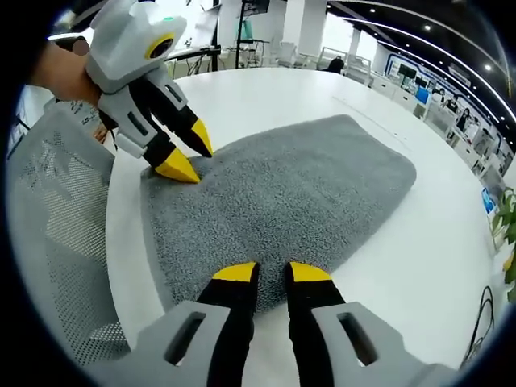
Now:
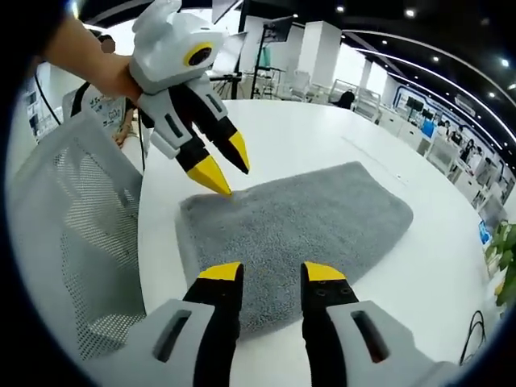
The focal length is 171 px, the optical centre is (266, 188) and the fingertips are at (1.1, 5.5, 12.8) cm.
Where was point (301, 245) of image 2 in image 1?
[277, 207]
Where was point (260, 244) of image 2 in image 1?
[225, 211]
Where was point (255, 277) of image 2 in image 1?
[218, 253]
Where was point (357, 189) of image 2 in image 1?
[348, 141]
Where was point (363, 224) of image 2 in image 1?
[356, 180]
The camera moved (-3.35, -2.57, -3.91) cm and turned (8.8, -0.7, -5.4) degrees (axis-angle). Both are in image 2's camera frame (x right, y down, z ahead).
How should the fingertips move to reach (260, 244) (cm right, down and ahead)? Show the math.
Same point in image 1: (225, 211)
Lens distortion: small
Corrected for the turn = (225, 211) rotated by (-8.8, 0.7, 5.4) degrees = (223, 234)
Disparity in x = 223 - 260 = -37 px
Pixels from centre = 223 - 266 = -43 px
Depth = (focal length * move right - pixels from centre * move ahead) / disparity = (171 * (-3.35) - (-43) * (-3.91)) / (-37) = (-572.85 - 168.13) / (-37) = -740.98 / (-37) = 20.0 cm
Right of the camera ≈ -0.8 cm
Down from the camera ≈ 6.8 cm
Offset = (right, down, depth) - fingertips = (-0.8, 6.8, 20.0) - (1.1, 5.5, 12.8) = (-1.9, 1.3, 7.2) cm
Would closing now pinch that exact spot? no
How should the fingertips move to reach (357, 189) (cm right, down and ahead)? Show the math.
Same point in image 1: (348, 141)
Lens distortion: too large to triangulate
Estimated depth ≈ 30.6 cm
Right of the camera ≈ 18.0 cm
Down from the camera ≈ 0.0 cm
Offset = (right, down, depth) - fingertips = (18.0, 0.0, 30.6) - (1.1, 5.5, 12.8) = (16.9, -5.5, 17.8) cm
Would closing now pinch that exact spot? no
